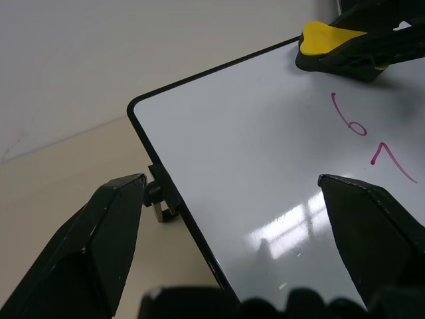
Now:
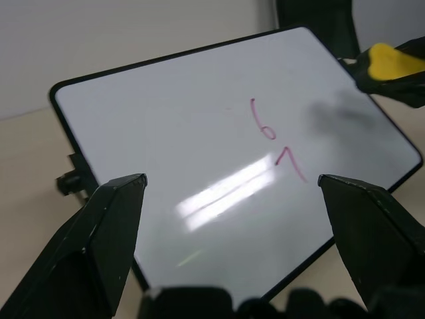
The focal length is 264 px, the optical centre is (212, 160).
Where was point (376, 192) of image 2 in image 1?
on the gripper
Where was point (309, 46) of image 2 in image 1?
hidden
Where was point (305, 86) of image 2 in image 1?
hidden
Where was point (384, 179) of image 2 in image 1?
out of view
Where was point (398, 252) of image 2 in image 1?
on the gripper
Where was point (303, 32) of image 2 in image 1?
hidden
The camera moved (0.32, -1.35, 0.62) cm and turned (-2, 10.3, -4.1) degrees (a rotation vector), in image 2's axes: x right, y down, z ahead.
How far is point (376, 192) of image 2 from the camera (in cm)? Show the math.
In image 1: it moves with the camera, so can't triangulate
Depth by eye ≈ 7.5 cm
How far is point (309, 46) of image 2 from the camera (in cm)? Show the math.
In image 1: hidden, so can't triangulate
Depth by eye ≈ 30.9 cm
